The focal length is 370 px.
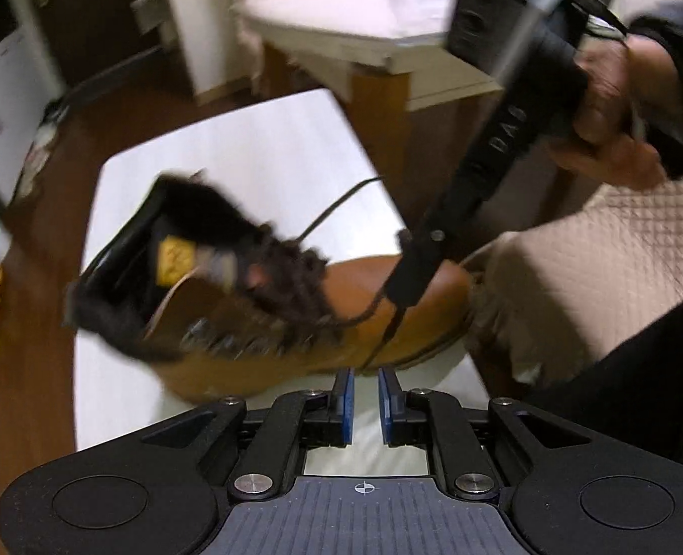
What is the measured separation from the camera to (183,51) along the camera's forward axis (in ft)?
5.352

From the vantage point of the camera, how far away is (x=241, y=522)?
0.050 m

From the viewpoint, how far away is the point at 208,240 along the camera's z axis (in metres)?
0.227

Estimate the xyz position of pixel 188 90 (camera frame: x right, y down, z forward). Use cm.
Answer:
(-99.3, -117.9, 204.8)

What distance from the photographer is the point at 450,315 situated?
29.9 cm

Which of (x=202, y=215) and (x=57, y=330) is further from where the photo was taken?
(x=57, y=330)

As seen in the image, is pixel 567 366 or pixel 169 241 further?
pixel 567 366

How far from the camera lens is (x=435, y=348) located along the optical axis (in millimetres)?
315

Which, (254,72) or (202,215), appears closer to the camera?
(202,215)

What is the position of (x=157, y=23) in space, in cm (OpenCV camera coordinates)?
(-149.2, -199.2, 221.6)

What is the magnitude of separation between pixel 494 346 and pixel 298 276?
75.7cm

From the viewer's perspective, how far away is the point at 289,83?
1.150 meters

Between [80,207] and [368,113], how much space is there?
1617mm

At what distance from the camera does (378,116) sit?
66.1 cm

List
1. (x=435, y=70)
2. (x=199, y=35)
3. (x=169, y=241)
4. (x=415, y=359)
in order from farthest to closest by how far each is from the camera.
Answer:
(x=199, y=35)
(x=435, y=70)
(x=415, y=359)
(x=169, y=241)

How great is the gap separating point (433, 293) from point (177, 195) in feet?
0.668

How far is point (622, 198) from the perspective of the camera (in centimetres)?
68.4

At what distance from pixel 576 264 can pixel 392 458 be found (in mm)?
576

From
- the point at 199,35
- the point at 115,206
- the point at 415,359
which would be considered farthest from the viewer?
the point at 199,35

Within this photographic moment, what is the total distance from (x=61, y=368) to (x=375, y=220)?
136.3 centimetres

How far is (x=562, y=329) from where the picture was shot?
620 mm

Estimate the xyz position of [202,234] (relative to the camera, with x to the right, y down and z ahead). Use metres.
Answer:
(-0.087, -0.027, 0.225)

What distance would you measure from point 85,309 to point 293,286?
131 millimetres
